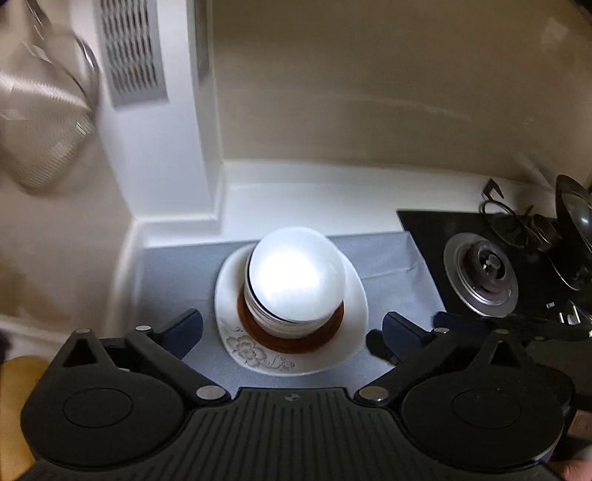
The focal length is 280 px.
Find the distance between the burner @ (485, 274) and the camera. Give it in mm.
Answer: 434 mm.
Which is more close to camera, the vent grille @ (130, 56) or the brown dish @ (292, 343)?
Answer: The vent grille.
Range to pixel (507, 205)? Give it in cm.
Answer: 62.7 cm.
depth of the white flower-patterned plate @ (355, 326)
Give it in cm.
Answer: 38.3 cm.
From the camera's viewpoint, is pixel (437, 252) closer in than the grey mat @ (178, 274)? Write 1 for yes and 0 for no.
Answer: 0
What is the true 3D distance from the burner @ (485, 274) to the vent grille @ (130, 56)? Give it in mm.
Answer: 653 mm.
